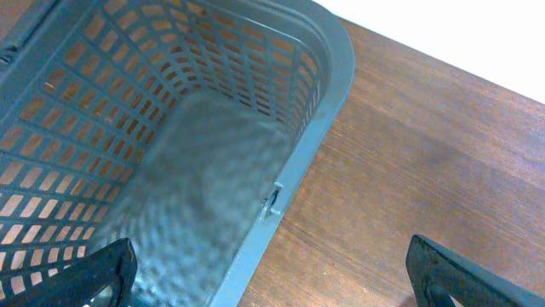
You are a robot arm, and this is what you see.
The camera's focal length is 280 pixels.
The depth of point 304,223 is 465 millimetres.
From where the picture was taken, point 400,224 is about 451 millimetres away.
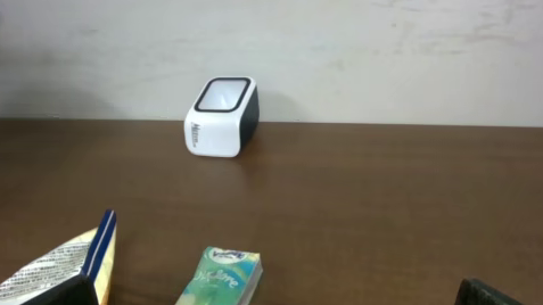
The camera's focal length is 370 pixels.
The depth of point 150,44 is 665 millimetres.
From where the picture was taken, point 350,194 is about 441 millimetres away.
